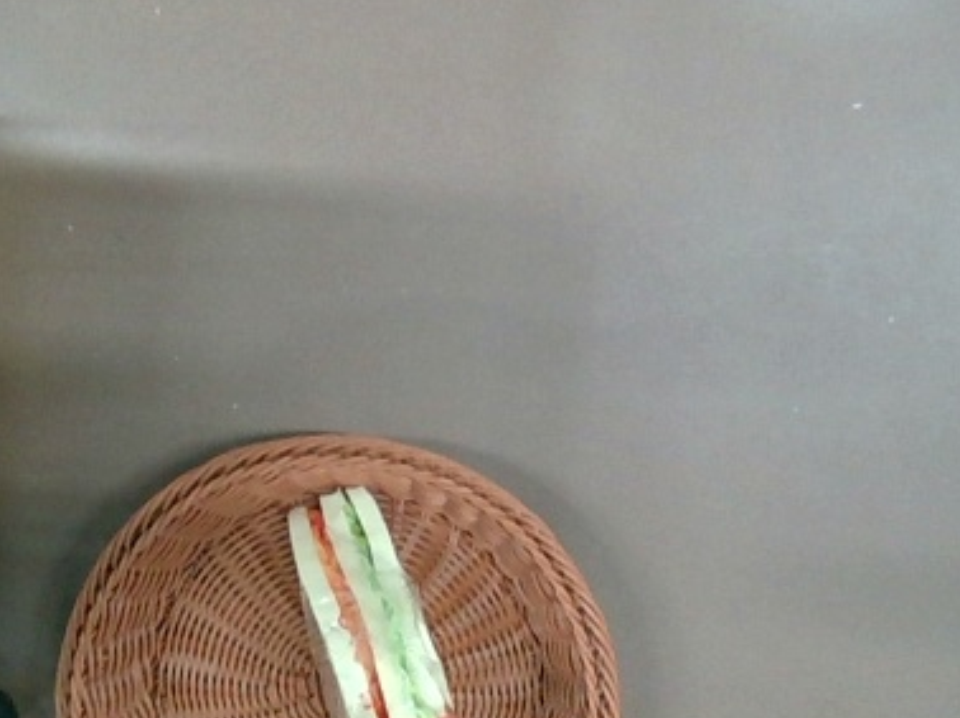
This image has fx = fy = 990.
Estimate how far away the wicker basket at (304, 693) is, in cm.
50.9
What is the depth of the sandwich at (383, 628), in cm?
49.9
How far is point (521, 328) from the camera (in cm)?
56.1
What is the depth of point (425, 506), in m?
0.536
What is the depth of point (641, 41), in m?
0.556
